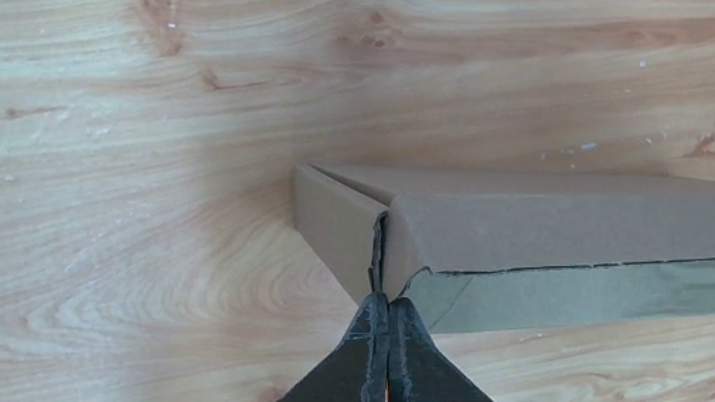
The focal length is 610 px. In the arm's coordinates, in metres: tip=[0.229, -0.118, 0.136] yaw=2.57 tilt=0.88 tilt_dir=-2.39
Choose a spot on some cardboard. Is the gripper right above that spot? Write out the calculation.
Cardboard: pixel (513, 249)
Spot straight below the gripper: (304, 260)
Offset right in the image ~ 0.028 m
Offset up in the image ~ 0.014 m
Image right, in the arm's axes = (cos(yaw), sin(yaw)) = (cos(2.57), sin(2.57)) = (-0.841, 0.541)
Image up, in the arm's axes = (-sin(yaw), cos(yaw)) = (-0.541, -0.841)
Move = offset right * image right + offset up * image up = 0.028 * (-0.841, 0.541) + 0.014 * (-0.541, -0.841) = (-0.031, 0.003) m
Goal = tip + move = (0.229, -0.118) + (-0.031, 0.003) = (0.198, -0.115) m
Distance to move = sqrt((-0.031)**2 + 0.003**2) = 0.031 m
Lined up (within 0.02 m)? 0.031 >= 0.02, so no
